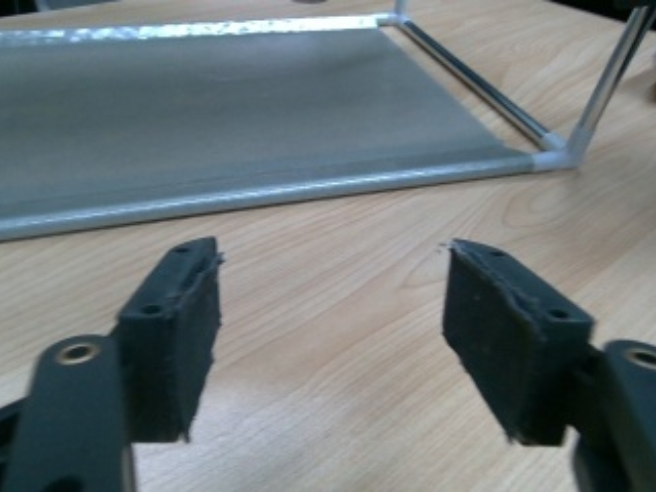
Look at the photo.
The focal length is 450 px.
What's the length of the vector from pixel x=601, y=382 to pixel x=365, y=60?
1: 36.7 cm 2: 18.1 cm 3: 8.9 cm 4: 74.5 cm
1
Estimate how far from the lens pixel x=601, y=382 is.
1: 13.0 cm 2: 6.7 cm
2
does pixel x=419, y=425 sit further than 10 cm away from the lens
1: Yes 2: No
1
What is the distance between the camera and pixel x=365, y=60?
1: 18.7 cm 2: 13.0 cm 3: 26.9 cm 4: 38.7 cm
4
